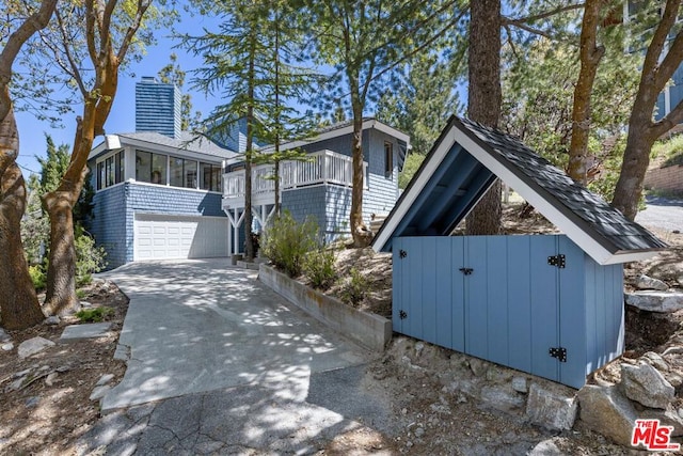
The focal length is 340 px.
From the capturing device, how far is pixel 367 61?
22.5 ft

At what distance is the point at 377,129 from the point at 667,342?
11845 millimetres

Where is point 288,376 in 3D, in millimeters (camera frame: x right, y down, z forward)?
(-624, 1753, 4020)

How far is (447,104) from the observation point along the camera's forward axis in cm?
1242

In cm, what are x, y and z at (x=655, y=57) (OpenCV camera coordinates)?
(485, -263, 525)

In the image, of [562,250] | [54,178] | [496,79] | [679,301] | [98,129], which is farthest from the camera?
[54,178]

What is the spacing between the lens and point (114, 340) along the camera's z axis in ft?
16.3

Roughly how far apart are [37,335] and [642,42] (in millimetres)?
12047

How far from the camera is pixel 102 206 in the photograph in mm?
16719

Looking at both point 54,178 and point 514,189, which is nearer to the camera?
point 514,189

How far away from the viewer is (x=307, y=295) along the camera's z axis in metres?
6.41

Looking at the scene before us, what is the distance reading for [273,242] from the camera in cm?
834

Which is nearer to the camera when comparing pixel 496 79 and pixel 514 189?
pixel 514 189

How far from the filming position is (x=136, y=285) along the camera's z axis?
8672 millimetres

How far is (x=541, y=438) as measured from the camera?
273 centimetres

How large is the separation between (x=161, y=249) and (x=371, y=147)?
10.8 metres

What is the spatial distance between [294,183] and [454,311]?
9.70 metres

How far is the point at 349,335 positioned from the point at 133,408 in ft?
9.33

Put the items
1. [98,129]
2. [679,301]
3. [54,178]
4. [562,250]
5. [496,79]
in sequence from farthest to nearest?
[54,178] → [98,129] → [496,79] → [679,301] → [562,250]

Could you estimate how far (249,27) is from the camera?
10922 millimetres

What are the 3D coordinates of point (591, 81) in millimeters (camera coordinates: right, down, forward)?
(3790, -2214, 5152)

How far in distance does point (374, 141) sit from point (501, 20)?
8.91 metres
